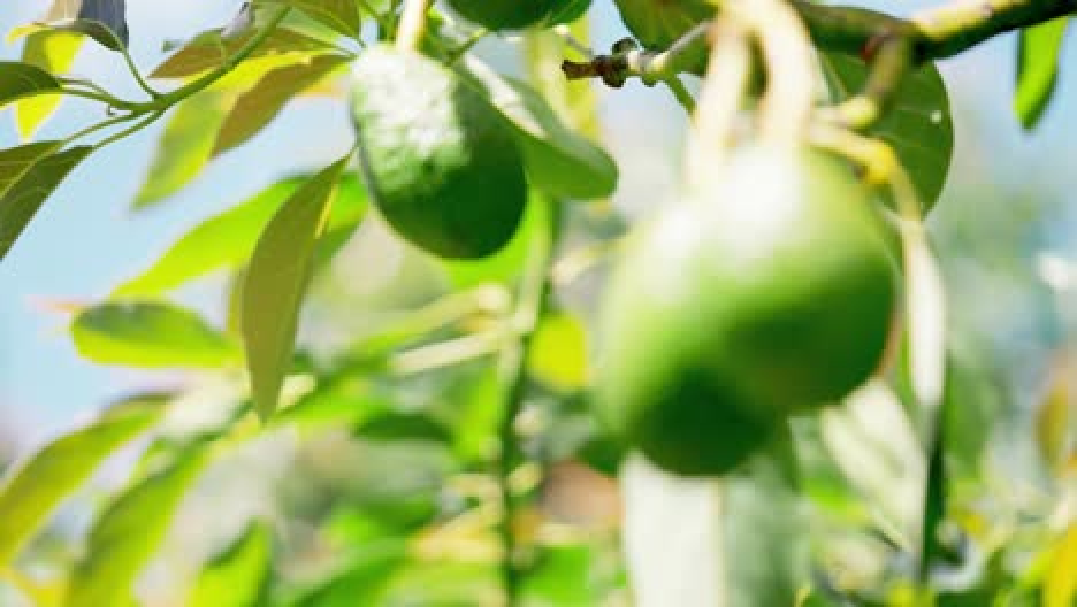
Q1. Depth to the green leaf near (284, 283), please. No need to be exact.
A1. about 1.2 metres

